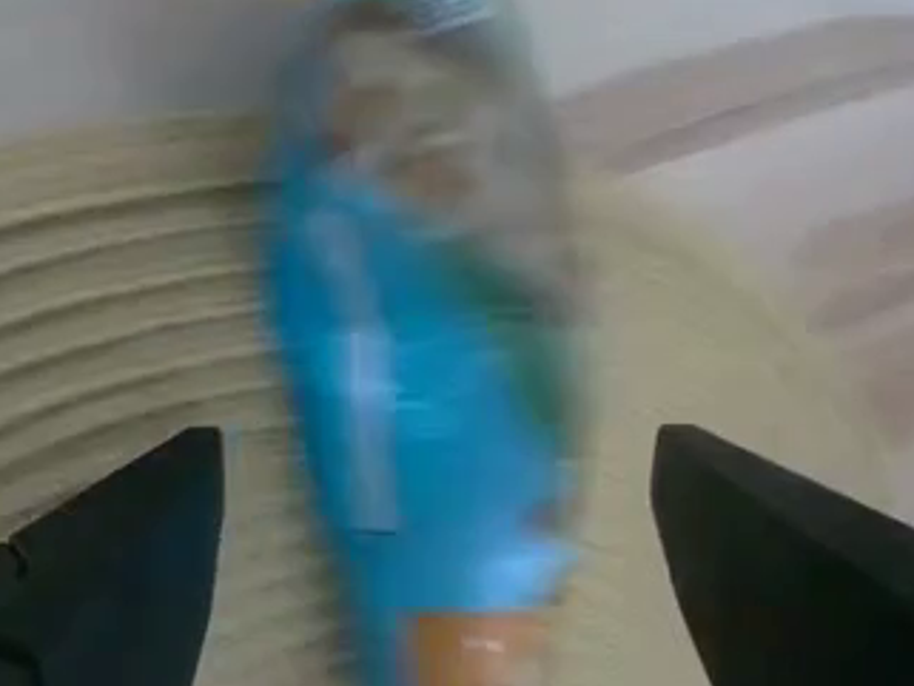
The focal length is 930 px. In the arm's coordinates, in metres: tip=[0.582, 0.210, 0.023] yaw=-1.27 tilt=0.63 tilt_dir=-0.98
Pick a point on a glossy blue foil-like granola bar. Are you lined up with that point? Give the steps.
Glossy blue foil-like granola bar: pixel (414, 368)
Spot straight below the gripper: (402, 441)
Gap right in the image ≈ 0.001 m
Gap up in the image ≈ 0.010 m
Image right, in the arm's axes = (cos(yaw), sin(yaw)) = (cos(-1.27), sin(-1.27)) = (0.296, -0.955)
Image up, in the arm's axes = (-sin(yaw), cos(yaw)) = (0.955, 0.296)
Move = gap right × image right + gap up × image up = 0.001 × (0.296, -0.955) + 0.010 × (0.955, 0.296) = (0.010, 0.002) m
Target = tip + move = (0.582, 0.210) + (0.010, 0.002) = (0.592, 0.212) m
Length of the move = √(0.010² + 0.002²) = 0.010 m
Lined up (within 0.02 m)? 0.010 < 0.02, so yes
